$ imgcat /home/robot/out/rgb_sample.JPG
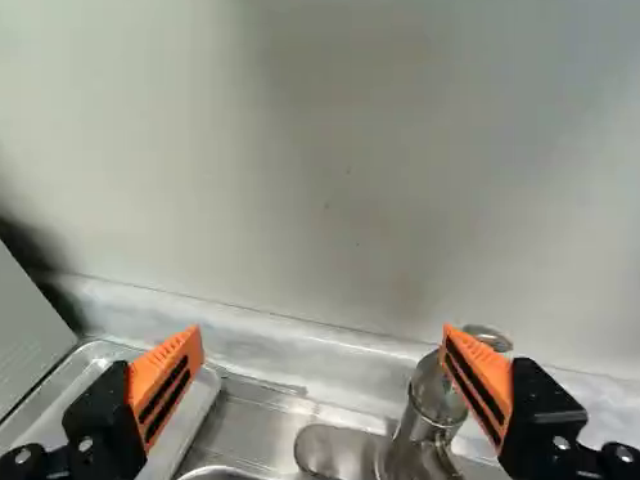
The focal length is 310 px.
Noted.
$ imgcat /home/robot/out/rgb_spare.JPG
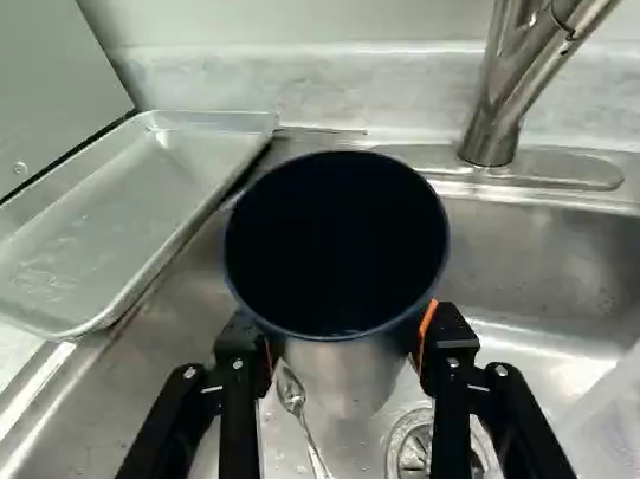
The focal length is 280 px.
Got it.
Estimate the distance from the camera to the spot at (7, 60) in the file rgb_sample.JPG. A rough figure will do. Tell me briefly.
About 11 in from the camera.
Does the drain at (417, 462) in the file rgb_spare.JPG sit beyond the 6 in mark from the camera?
yes
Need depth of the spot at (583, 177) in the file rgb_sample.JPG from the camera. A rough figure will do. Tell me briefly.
9 in or so.
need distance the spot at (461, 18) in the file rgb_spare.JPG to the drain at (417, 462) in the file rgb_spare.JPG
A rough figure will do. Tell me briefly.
About 20 in, straight-line.
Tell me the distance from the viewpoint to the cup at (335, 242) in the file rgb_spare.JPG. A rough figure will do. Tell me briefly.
Looks like 7 in.
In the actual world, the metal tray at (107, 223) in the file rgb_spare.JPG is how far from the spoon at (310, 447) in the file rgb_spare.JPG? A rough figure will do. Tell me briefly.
Around 13 in.
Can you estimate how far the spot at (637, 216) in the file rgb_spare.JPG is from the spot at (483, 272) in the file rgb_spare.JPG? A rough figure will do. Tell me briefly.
My estimate is 6 in.
